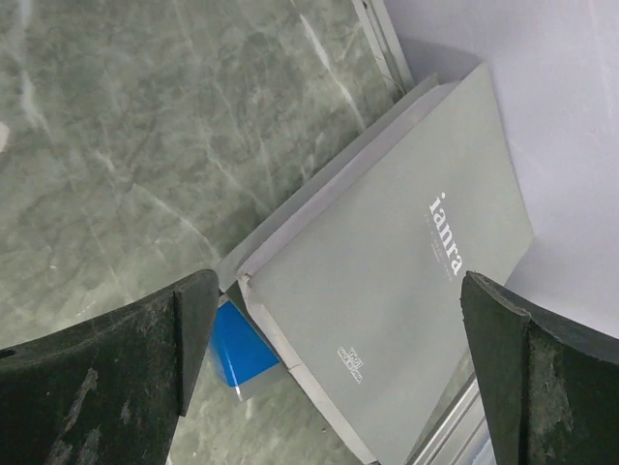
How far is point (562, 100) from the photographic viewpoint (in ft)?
0.82

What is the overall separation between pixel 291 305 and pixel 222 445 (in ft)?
0.33

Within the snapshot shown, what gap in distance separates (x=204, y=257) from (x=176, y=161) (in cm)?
5.0

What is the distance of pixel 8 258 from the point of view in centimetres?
18.0

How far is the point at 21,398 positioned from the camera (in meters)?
0.07

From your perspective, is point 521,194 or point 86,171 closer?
point 86,171

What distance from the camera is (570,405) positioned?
70 mm

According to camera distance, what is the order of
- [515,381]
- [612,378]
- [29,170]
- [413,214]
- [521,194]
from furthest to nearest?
[521,194] > [413,214] > [29,170] > [515,381] > [612,378]

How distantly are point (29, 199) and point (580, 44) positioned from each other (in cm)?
28.6

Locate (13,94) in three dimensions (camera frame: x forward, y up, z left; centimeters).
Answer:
(17.6, 5.4, 11.5)

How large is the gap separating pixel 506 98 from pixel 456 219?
95mm

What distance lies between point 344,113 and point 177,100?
0.10 m

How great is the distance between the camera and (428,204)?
24.8cm

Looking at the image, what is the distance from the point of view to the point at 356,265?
0.22 metres

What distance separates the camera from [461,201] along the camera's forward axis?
0.881 feet

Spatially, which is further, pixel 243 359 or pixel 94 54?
pixel 243 359

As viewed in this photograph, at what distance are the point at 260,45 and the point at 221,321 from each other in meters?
0.14

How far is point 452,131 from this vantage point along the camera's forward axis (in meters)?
0.26

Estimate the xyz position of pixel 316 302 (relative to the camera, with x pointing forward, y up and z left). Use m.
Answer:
(0.206, -0.034, -0.004)

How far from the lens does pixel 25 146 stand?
0.18 metres

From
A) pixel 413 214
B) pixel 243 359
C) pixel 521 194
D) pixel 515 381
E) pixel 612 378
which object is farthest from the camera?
pixel 521 194

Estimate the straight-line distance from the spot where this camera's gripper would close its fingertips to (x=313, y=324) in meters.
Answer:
0.06

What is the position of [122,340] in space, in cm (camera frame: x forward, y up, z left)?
(9.5, -2.3, 4.0)

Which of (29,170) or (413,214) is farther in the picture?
(413,214)

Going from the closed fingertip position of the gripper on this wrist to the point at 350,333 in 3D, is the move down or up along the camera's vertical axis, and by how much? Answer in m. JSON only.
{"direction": "down", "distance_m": 0.035}

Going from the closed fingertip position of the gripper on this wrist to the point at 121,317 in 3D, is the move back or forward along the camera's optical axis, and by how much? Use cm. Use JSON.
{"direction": "back", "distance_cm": 4.4}

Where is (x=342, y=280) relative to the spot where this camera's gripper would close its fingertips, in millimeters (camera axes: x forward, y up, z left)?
(65, -6, -7)
